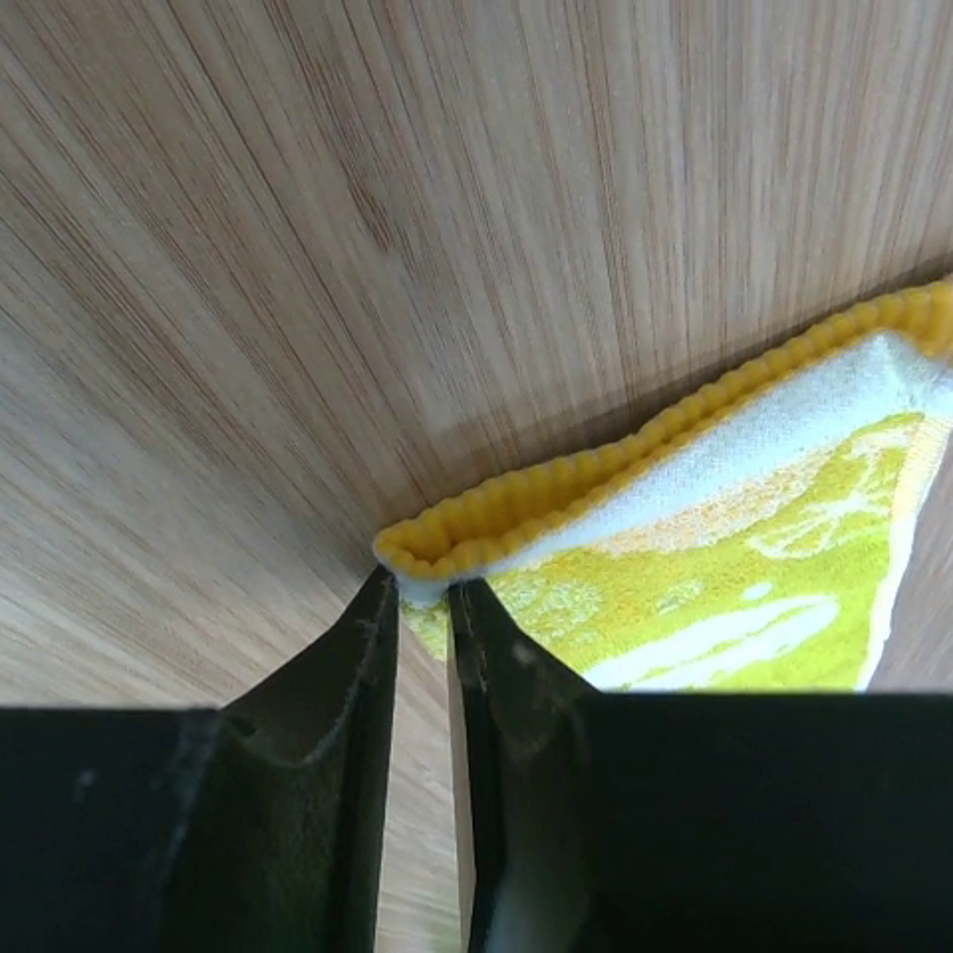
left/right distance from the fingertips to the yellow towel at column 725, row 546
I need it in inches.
2.7 in right.
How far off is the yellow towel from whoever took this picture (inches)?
7.1 in.
